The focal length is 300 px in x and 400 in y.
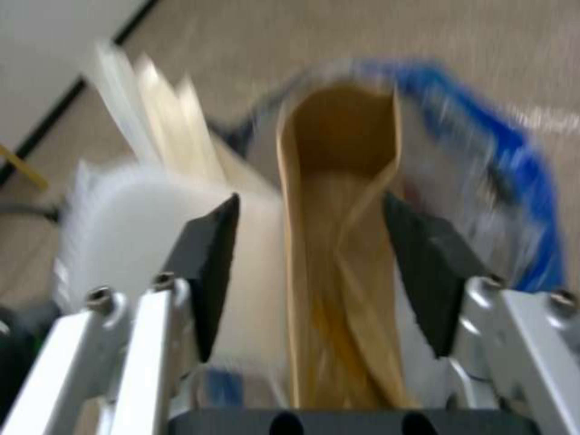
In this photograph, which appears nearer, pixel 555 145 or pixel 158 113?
pixel 158 113

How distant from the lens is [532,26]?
26.10 inches

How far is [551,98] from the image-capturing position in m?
0.574

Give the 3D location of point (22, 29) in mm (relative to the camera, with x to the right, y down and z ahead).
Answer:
(-1357, -711, 1499)

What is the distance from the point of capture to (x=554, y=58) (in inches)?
23.89

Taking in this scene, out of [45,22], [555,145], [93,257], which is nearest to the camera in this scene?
[93,257]

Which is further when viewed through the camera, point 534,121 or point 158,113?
point 534,121

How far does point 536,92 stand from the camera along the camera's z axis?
59.1cm

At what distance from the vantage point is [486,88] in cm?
64.1

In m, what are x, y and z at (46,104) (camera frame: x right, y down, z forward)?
(-1.339, -0.462, 1.615)

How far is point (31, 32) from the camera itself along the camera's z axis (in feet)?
4.998

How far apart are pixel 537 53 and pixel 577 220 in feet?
1.046

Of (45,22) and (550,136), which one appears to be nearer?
(550,136)

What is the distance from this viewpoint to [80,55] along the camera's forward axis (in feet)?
5.544

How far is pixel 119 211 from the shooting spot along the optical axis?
0.536ft

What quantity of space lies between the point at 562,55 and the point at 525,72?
65 mm

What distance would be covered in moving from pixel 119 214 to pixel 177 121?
0.200ft

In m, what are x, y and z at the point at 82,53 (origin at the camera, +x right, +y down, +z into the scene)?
(-1.198, -0.709, 1.695)

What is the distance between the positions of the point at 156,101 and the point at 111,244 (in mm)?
77

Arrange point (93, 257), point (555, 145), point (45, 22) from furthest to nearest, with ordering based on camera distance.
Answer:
point (45, 22) > point (555, 145) > point (93, 257)

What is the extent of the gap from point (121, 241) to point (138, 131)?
57 mm

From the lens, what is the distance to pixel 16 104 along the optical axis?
1525 millimetres

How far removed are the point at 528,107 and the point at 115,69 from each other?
716 mm
